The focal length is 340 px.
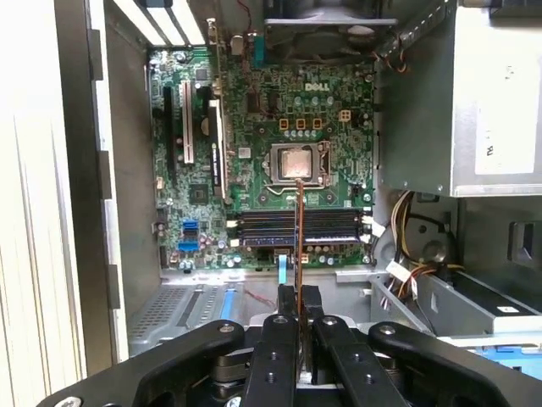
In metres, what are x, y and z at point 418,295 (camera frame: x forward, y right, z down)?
(0.374, 0.165, 0.099)

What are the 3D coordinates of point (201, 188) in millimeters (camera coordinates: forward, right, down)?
(376, -78, -21)

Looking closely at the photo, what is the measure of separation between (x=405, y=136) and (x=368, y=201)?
9.4 centimetres

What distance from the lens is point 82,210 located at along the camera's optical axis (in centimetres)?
22.1

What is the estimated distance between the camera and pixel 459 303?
0.30 metres

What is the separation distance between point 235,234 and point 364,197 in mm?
153

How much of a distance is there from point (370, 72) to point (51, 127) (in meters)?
0.36

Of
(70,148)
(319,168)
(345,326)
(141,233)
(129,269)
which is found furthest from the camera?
(319,168)

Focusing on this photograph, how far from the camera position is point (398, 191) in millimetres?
393

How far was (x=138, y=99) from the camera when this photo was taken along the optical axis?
0.34 m

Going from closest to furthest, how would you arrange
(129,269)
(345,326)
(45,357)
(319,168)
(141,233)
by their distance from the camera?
(345,326) → (129,269) → (141,233) → (319,168) → (45,357)

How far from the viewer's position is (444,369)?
8.9cm

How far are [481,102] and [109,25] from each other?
0.30 metres

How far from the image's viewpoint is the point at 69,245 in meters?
0.39

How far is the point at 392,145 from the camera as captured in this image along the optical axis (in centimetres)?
34.5

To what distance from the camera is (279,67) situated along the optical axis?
0.36m

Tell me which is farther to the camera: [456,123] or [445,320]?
[445,320]

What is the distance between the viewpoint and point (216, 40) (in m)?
0.29

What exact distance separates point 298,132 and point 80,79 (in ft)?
0.71

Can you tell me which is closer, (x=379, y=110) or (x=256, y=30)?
(x=256, y=30)

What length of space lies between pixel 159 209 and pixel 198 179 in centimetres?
5.5

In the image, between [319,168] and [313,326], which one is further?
[319,168]

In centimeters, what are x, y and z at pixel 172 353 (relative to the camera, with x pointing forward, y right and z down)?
(9.5, -2.8, 4.2)
